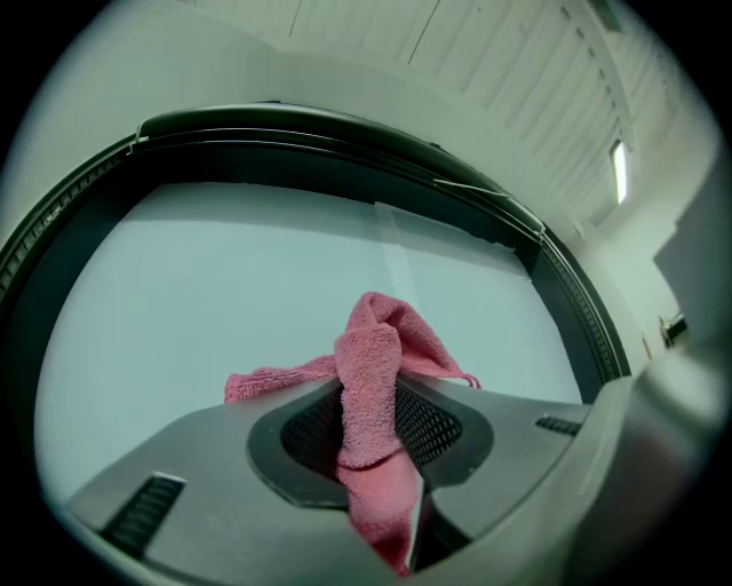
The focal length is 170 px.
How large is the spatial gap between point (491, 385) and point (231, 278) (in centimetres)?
26.3

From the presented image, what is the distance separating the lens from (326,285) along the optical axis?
0.149 metres

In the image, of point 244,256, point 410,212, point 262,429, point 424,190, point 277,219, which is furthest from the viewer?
point 410,212

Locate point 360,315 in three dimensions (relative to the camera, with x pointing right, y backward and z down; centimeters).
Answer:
(-0.5, -11.0, 1.6)

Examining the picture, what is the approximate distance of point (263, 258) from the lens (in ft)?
0.469

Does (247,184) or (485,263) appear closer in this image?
(247,184)

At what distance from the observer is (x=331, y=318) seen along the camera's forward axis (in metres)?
0.133

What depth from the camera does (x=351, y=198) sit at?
0.811 ft

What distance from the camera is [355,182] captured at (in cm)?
22.4

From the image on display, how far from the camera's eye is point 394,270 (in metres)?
0.187

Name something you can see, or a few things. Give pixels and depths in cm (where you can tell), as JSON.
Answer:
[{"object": "cloth", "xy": [372, 377], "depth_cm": 9.4}, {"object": "glass", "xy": [193, 299]}]

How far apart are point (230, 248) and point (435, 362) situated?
7.96 inches

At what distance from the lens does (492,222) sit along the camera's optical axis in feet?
1.012

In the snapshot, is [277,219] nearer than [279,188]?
Yes

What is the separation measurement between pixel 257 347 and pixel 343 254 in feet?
0.384

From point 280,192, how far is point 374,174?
0.134 metres

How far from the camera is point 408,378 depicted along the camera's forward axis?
93 millimetres

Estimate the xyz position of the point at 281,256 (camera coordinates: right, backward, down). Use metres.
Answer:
(-0.081, -0.150, -0.032)
